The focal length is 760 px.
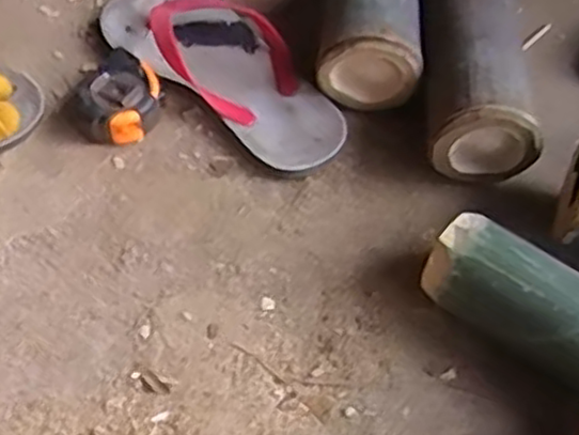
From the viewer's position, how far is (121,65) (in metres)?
0.57

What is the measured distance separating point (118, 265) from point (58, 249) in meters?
0.04

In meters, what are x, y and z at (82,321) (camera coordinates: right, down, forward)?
(-0.130, 0.064, 0.492)

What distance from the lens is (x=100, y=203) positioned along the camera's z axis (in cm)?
54.0

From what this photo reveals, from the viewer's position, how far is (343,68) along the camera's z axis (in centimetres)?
54.7

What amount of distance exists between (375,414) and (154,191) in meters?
0.22

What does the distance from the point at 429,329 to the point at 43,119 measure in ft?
1.06

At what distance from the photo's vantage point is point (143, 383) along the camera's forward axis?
468 mm

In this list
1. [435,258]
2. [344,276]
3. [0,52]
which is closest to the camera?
[435,258]

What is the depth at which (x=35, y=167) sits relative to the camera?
1.823ft

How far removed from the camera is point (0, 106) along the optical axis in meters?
0.55

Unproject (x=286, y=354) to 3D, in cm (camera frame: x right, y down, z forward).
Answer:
(-0.1, 8.3, 48.0)

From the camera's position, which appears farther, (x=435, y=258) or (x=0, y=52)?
(x=0, y=52)

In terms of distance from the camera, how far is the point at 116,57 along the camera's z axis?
57.4 cm

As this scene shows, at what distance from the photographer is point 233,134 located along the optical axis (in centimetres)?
56.6

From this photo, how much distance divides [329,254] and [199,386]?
0.12 meters

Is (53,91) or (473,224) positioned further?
(53,91)

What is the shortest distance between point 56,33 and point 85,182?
6.42 inches

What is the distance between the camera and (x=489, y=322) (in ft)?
1.46

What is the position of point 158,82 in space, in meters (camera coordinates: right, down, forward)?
(-0.099, -0.102, 0.569)

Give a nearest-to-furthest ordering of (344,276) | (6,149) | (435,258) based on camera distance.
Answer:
(435,258) < (344,276) < (6,149)

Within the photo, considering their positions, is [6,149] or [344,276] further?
[6,149]

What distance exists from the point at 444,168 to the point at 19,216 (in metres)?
0.30
